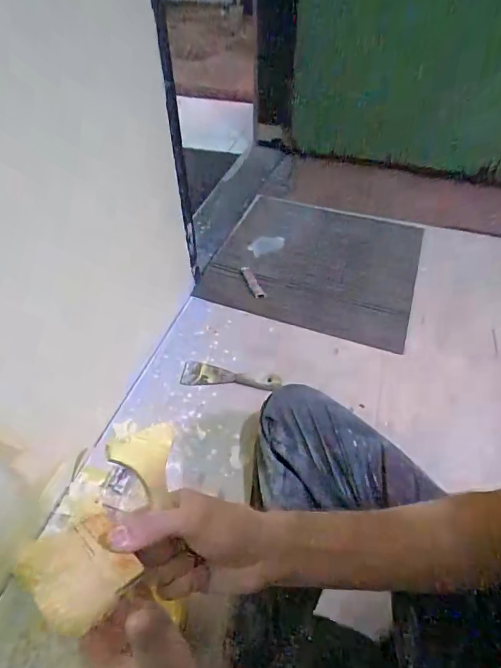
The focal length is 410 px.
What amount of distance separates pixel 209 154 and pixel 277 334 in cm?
104.4

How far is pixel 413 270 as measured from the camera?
1098 mm

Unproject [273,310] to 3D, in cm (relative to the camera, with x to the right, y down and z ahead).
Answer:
(5.5, -5.7, 98.7)

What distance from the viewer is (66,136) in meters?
0.842

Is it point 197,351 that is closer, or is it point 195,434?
point 195,434

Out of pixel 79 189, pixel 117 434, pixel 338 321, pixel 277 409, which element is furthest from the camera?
pixel 338 321

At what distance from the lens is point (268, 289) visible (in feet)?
3.212

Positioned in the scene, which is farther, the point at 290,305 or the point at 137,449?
the point at 290,305

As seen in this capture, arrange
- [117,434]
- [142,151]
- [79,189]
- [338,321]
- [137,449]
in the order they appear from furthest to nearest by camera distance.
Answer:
[338,321] → [79,189] → [142,151] → [117,434] → [137,449]

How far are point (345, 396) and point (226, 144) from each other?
127.5 cm

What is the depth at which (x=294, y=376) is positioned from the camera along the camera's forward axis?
80.2 centimetres

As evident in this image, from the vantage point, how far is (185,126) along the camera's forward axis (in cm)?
168.6

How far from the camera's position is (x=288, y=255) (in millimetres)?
1046

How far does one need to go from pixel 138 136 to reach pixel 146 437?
0.638m

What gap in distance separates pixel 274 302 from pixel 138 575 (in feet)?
2.459

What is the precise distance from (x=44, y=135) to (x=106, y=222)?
0.240 metres

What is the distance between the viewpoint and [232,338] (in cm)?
87.2

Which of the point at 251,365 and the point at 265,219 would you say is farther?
the point at 265,219

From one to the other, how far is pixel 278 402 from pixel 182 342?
0.321 metres

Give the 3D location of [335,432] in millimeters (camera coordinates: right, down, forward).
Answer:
(121, 140, 584)

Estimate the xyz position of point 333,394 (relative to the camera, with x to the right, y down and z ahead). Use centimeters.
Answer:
(16.0, 11.7, 79.2)

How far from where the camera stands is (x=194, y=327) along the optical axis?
900 mm

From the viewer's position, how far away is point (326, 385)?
80.0 cm
